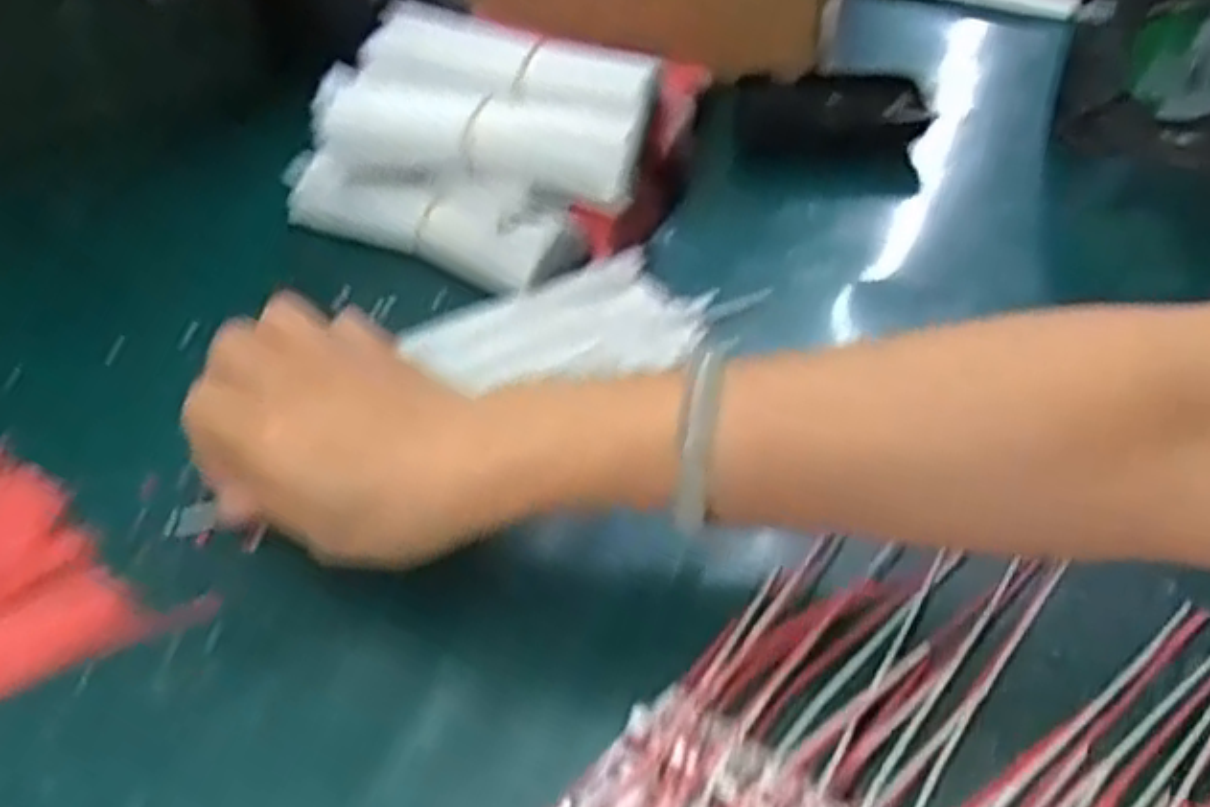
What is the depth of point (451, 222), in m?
0.56
